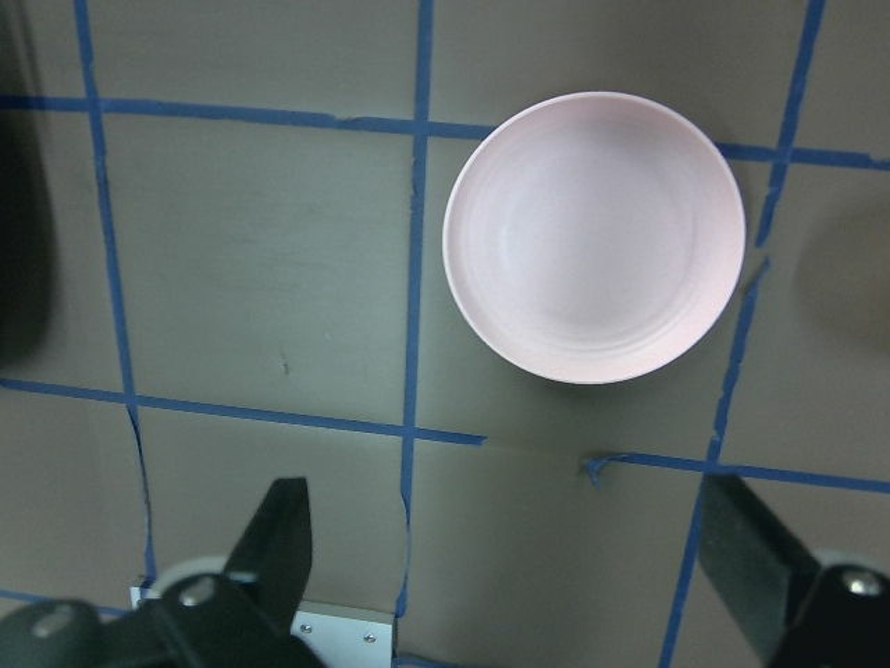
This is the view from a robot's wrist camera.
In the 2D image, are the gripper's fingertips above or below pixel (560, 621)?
above
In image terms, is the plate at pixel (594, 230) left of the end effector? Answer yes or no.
no
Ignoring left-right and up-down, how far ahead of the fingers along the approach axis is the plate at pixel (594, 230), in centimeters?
30.9 cm
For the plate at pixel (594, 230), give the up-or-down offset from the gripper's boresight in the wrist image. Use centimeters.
4.7 cm up
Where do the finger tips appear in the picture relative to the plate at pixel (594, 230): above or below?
below
